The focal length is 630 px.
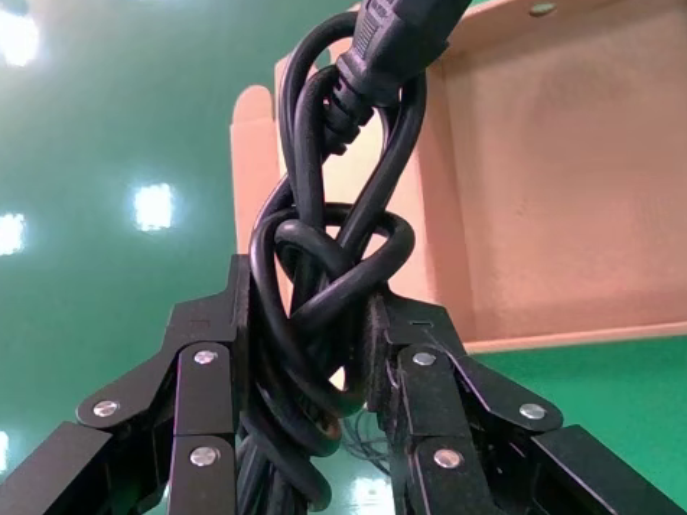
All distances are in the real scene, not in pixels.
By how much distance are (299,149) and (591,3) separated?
14.29 inches

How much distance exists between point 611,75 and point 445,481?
40.9 cm

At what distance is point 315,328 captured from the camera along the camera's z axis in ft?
0.477

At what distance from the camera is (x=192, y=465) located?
93mm

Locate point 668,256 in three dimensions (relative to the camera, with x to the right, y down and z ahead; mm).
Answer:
(200, 0, 415)

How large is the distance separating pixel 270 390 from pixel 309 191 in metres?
0.049

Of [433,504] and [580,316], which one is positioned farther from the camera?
[580,316]

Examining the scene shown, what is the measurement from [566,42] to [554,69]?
0.020m

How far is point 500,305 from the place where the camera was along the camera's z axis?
455 millimetres

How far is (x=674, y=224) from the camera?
1.364 feet

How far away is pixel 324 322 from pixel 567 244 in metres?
0.332

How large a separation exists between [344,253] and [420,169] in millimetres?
319

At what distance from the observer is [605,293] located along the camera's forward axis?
427 millimetres

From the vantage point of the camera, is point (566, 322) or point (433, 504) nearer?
point (433, 504)

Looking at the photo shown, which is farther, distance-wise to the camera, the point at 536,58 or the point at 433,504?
the point at 536,58

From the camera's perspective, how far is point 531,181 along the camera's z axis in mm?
453

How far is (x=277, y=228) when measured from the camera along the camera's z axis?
0.505ft

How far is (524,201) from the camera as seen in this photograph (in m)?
0.455

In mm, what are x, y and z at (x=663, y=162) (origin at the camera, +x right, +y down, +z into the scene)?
(200, -60, 422)

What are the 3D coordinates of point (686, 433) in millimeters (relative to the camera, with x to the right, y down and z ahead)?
(208, 108, 405)

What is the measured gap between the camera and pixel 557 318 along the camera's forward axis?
1.435 feet
